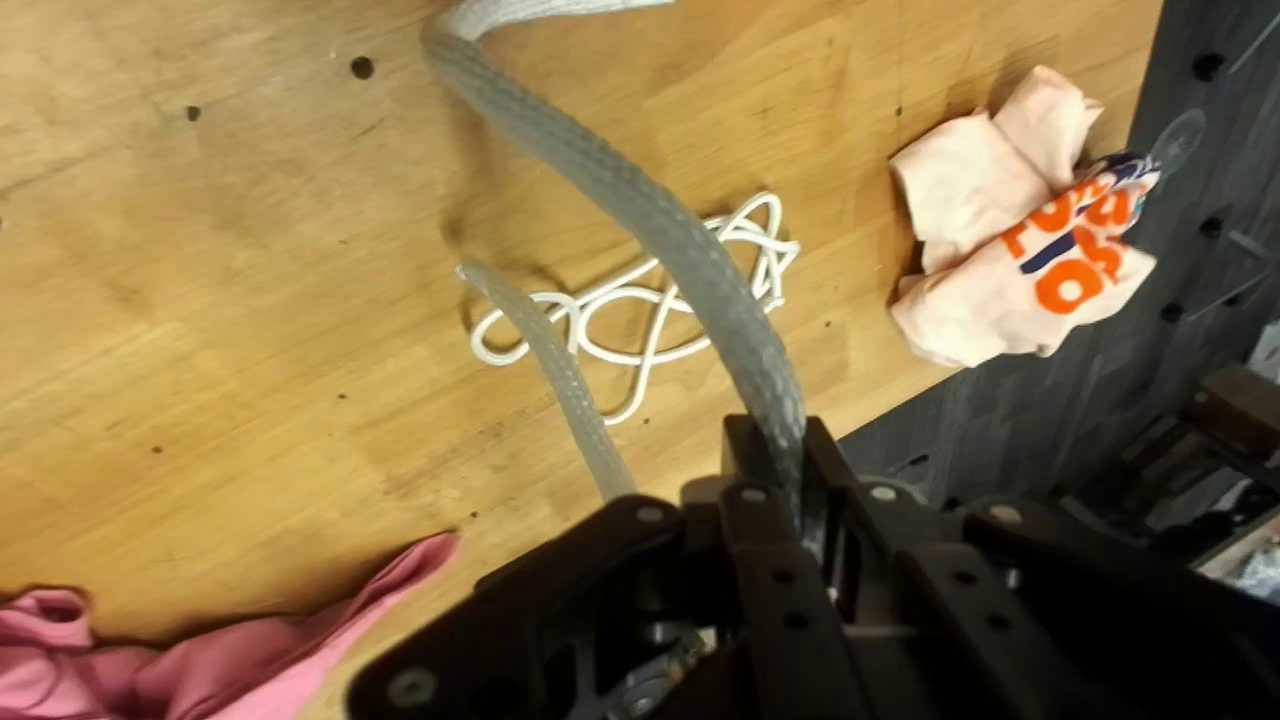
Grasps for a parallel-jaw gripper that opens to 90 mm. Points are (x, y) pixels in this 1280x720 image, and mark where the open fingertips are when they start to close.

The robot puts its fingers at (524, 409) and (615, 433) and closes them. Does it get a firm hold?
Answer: Yes

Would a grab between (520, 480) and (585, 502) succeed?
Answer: No

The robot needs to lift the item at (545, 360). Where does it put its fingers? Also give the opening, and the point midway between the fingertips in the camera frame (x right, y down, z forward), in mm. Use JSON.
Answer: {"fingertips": [[523, 406], [624, 427]], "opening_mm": 50, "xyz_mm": [-26, 21, 291]}

